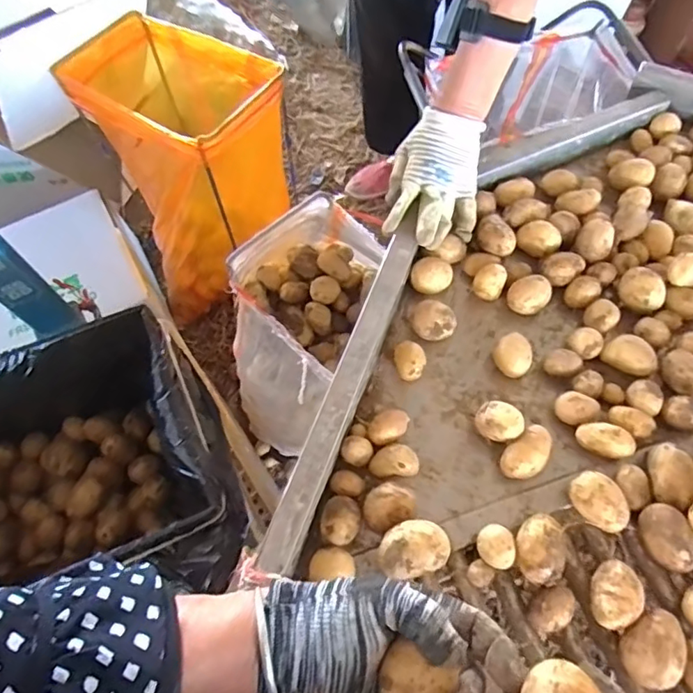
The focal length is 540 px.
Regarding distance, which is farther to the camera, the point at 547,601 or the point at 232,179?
the point at 232,179

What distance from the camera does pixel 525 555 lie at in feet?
1.46

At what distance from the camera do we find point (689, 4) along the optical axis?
1688mm

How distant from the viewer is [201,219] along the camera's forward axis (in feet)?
3.30

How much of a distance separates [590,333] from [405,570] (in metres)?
0.29

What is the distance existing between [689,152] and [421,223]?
1.240 feet

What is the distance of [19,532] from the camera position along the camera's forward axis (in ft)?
2.50

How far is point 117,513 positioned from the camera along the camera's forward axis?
2.413 ft

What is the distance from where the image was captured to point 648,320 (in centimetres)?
55.4

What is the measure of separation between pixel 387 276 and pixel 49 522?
570 mm

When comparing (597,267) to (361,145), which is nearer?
(597,267)

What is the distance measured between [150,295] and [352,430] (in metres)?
0.77

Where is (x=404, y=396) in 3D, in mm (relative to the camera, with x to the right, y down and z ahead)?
(58, 50, 545)

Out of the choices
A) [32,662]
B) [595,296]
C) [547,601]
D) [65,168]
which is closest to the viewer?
[32,662]

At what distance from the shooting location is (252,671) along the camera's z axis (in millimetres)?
314

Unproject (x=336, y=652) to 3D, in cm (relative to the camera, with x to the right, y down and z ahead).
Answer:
(-0.6, 17.3, 30.9)

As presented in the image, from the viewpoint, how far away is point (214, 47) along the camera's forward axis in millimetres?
852

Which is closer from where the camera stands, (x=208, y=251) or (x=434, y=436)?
(x=434, y=436)

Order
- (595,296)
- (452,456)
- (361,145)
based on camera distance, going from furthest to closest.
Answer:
1. (361,145)
2. (595,296)
3. (452,456)

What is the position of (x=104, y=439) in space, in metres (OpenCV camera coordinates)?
(-0.349, 0.134, 0.777)

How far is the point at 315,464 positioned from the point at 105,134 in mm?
791

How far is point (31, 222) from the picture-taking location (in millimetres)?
1173

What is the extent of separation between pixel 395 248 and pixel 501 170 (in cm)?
17.7
